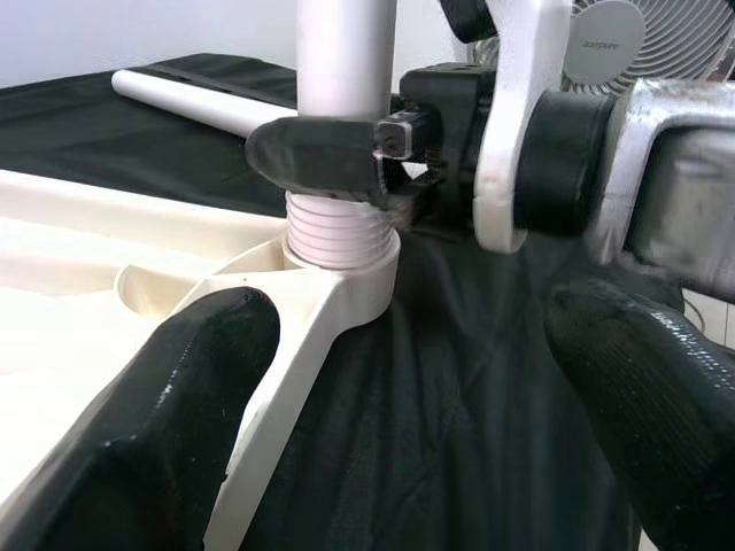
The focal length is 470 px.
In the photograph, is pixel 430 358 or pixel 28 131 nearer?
pixel 430 358

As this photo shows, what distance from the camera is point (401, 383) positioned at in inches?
7.44

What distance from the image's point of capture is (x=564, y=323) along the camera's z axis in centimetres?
9.3

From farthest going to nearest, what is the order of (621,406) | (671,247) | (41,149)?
(41,149), (671,247), (621,406)

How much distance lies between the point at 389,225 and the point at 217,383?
0.443ft

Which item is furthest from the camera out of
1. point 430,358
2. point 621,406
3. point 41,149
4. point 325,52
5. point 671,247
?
point 41,149

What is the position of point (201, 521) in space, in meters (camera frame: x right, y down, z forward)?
(-0.026, 0.036, 0.069)

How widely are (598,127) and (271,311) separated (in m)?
0.094

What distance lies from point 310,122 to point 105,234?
14.8 centimetres

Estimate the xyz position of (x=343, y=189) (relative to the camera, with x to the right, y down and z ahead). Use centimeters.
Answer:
(-1.1, -3.0, 16.0)

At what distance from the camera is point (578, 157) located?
0.120 m

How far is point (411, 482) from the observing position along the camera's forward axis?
6.12 inches

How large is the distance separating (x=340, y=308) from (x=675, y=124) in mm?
131

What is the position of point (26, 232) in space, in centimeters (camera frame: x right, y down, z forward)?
(-18.1, -2.4, 24.1)

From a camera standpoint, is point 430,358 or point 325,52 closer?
point 325,52

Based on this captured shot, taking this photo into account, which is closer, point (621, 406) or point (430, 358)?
point (621, 406)

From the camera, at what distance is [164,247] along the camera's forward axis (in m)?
0.239

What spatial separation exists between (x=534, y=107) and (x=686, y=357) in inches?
3.30

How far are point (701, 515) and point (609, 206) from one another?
0.080 m

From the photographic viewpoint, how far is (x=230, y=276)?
7.51 inches

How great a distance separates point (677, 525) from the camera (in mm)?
65

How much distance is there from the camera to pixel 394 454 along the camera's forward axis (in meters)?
0.164

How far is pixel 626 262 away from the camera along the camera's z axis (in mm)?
129
